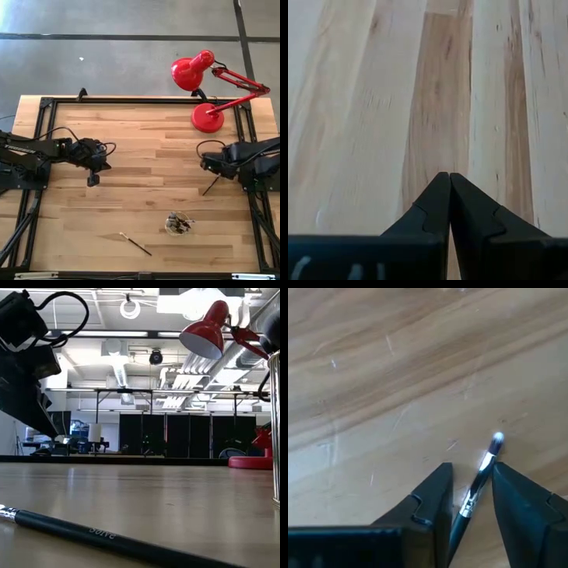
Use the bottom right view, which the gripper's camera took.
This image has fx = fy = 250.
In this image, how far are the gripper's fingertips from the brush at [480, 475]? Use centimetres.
about 0.3 centimetres

